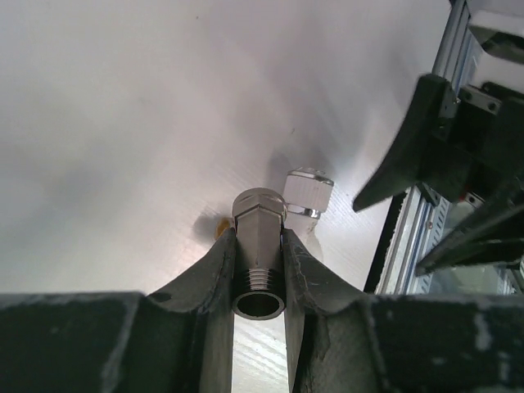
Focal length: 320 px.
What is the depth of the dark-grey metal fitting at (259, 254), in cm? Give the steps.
Real span: about 5.6 cm
Opposite edges: (259, 188), (259, 319)
Span in pixels = 319 - 188 = 131 px
Distance from the camera = focal length * real span / span in pixels = 320 * 5.6 / 131 = 13.7 cm
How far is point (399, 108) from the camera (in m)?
0.410
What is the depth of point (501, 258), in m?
0.229
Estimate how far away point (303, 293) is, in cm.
7.7
